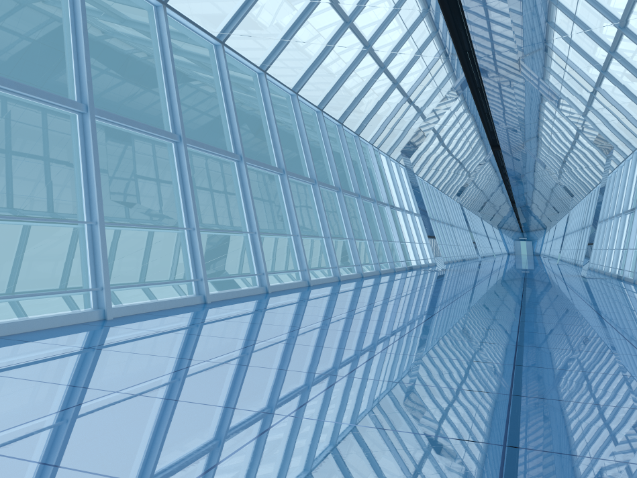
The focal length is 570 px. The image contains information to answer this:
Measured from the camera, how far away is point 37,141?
153 ft

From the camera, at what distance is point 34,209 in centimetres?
4632

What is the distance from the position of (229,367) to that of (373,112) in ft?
37.2

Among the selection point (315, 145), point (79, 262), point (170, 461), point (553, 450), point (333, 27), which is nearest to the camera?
point (170, 461)

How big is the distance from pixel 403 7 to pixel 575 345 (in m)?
4.01

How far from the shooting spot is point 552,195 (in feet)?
115

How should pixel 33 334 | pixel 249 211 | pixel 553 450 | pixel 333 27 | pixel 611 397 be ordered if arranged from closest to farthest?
pixel 553 450 → pixel 611 397 → pixel 33 334 → pixel 333 27 → pixel 249 211

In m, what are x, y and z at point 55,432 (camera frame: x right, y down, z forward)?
(-1.12, 0.78, 2.81)

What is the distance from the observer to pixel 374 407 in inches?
133

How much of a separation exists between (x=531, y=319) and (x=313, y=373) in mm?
4288

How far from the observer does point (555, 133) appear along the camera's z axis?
15.4 m

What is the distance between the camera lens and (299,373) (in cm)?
412

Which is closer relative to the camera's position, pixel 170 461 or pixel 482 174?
pixel 170 461

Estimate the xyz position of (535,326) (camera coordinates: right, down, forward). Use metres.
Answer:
(2.41, 0.92, 6.91)

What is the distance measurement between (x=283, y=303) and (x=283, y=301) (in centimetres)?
19

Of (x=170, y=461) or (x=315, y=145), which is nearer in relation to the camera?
(x=170, y=461)

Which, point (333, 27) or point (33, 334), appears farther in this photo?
point (333, 27)

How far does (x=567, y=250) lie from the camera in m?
37.8

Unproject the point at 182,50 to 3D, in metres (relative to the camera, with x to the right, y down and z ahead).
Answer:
(-10.74, -14.19, 42.52)

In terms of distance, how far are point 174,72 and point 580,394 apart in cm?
695

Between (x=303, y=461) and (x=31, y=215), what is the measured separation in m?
49.3

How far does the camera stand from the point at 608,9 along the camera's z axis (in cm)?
706

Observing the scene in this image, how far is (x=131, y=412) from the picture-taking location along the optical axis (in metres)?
3.14
